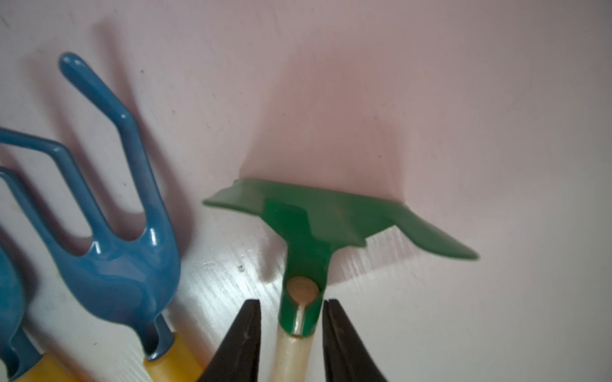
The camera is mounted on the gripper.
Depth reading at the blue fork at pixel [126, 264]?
101 millimetres

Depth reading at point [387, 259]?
99 millimetres

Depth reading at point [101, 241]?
97 millimetres

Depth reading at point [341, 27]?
73 millimetres

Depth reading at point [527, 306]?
103 millimetres

